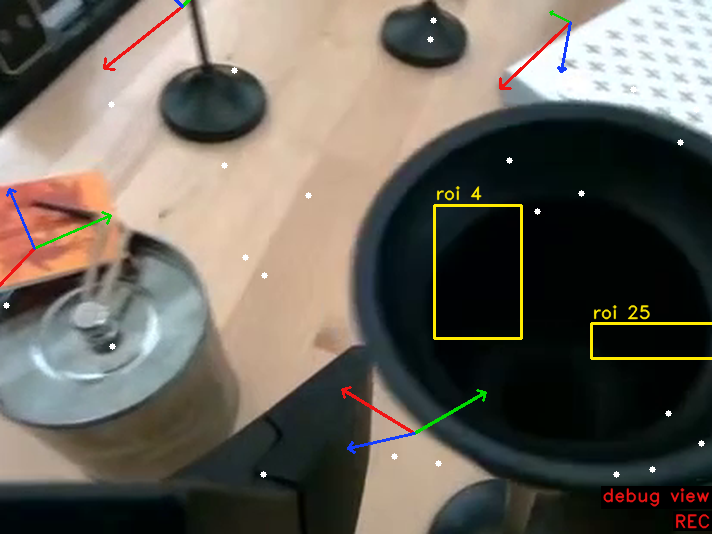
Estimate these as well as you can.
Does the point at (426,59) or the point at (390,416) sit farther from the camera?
The point at (426,59)

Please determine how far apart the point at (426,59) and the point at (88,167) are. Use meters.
Roughly 0.239 metres

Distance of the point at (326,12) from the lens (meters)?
Roughly 0.445 metres

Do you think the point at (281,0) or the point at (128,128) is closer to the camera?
The point at (128,128)

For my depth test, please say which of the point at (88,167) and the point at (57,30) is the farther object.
The point at (57,30)

